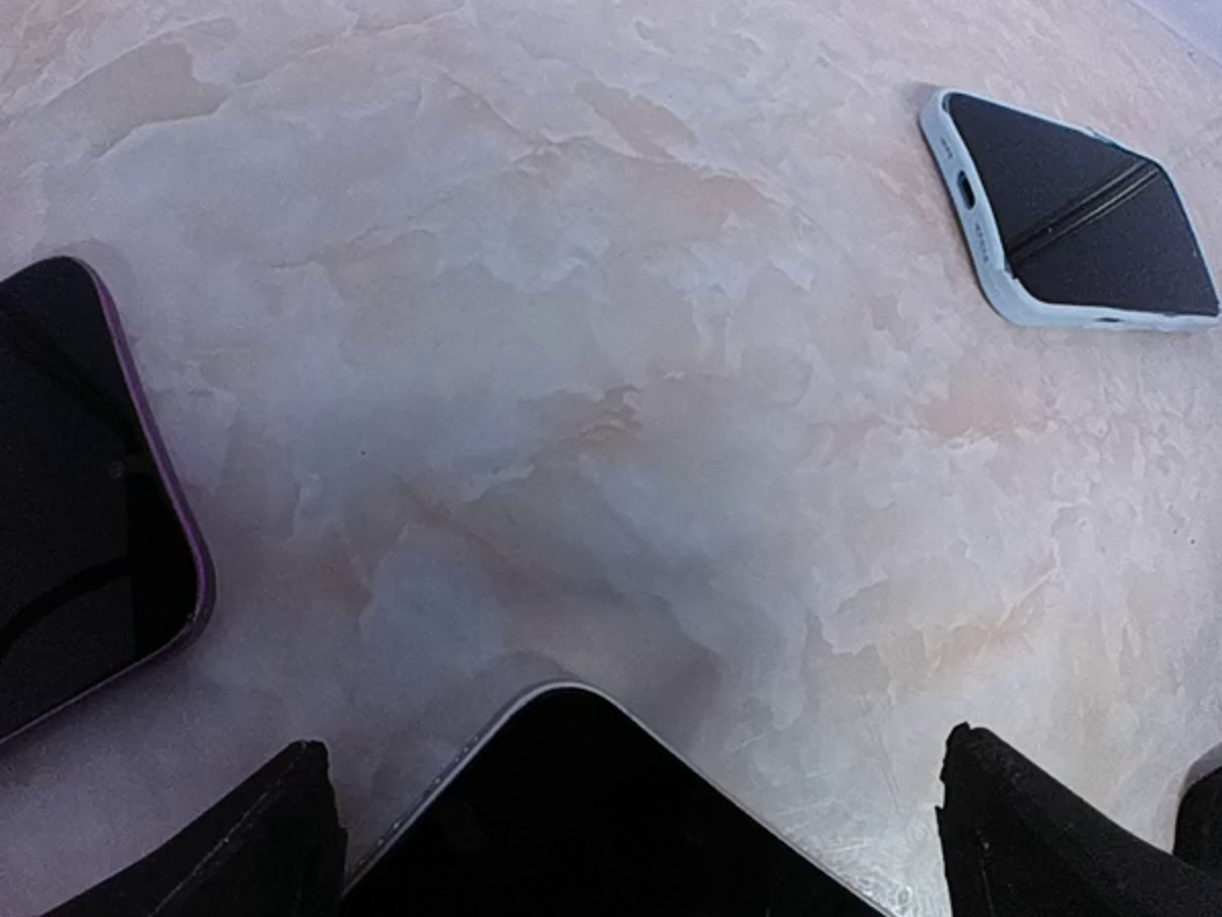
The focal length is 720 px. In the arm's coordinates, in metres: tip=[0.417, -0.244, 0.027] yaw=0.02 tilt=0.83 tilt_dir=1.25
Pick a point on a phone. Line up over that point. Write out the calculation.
Phone: pixel (90, 555)
Going straight down, the gripper lands at: (605, 770)
Offset right in the picture ≈ -0.082 m
Offset up in the picture ≈ 0.029 m
Picture right, in the arm's axes = (cos(yaw), sin(yaw)) = (cos(0.02), sin(0.02)) = (1.000, 0.020)
Picture up, in the arm's axes = (-sin(yaw), cos(yaw)) = (-0.020, 1.000)
Move = offset right × picture right + offset up × picture up = -0.082 × (1.000, 0.020) + 0.029 × (-0.020, 1.000) = (-0.083, 0.027) m
New position = tip + move = (0.417, -0.244) + (-0.083, 0.027) = (0.334, -0.217) m
Length of the move = √((-0.083)² + 0.027²) = 0.087 m
Lined up before the move (within 0.02 m)? 0.087 ≥ 0.02, so no
